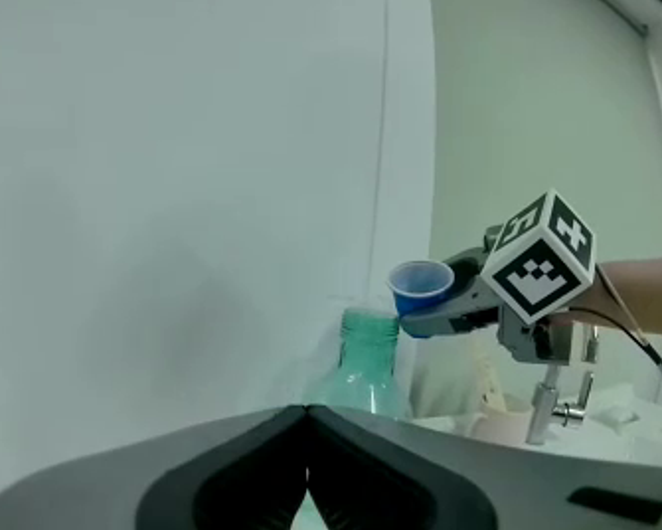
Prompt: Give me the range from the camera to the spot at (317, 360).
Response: 17in.

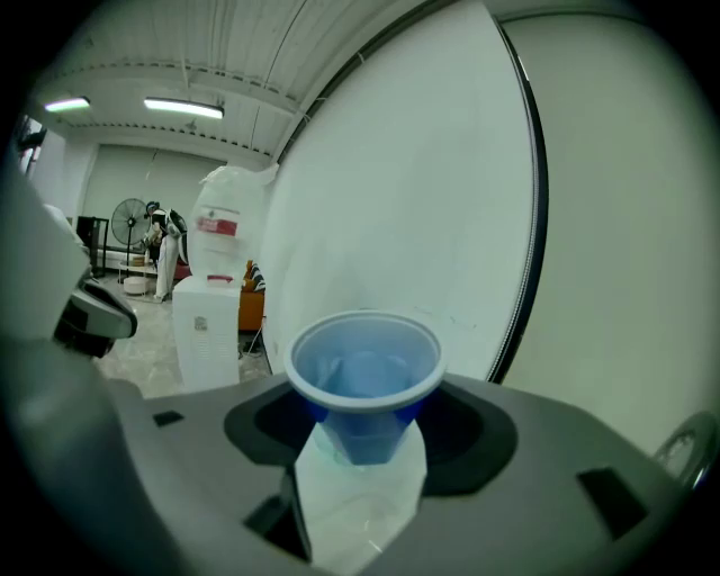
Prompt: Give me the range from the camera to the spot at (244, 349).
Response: 56in.

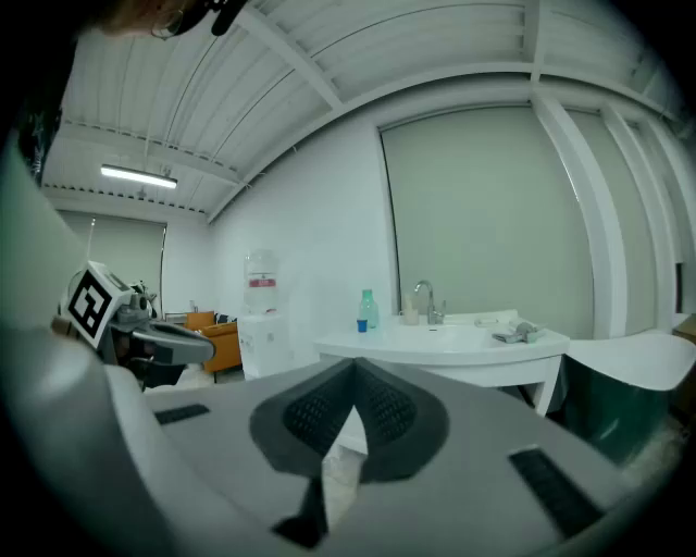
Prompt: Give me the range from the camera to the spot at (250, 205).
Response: 87in.

